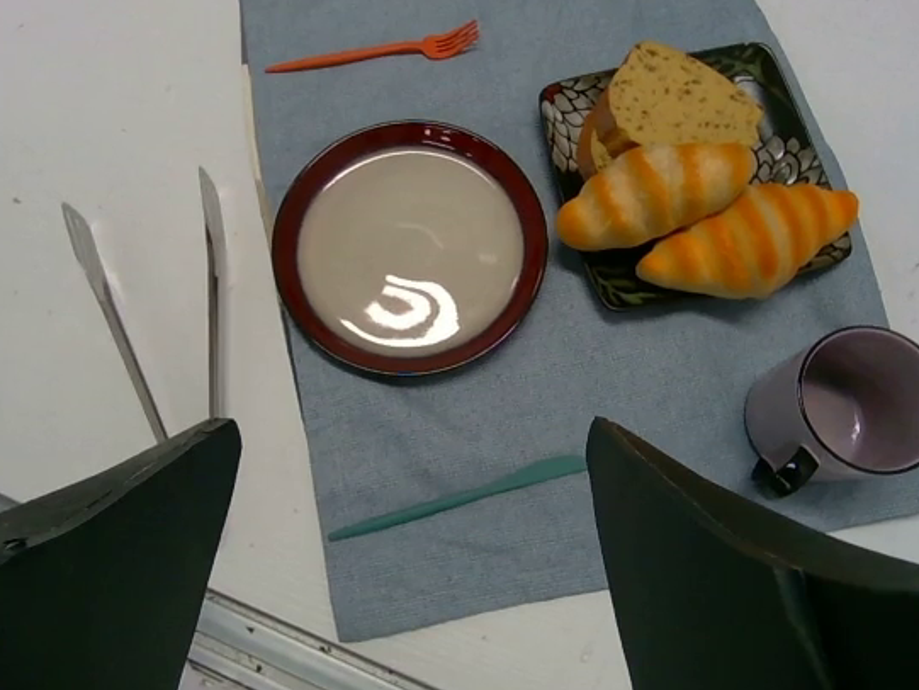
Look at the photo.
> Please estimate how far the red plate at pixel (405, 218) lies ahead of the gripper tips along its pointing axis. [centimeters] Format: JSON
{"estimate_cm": 32.5}
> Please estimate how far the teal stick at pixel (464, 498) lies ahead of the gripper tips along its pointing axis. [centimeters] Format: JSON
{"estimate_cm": 13.7}
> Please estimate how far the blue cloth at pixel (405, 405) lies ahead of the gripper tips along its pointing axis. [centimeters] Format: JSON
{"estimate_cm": 19.5}
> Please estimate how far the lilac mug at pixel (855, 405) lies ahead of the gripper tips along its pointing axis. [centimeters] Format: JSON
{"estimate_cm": 19.0}
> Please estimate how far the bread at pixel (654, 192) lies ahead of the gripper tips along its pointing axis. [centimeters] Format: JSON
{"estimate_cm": 27.7}
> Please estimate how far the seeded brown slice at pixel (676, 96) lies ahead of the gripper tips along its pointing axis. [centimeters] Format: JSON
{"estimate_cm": 35.4}
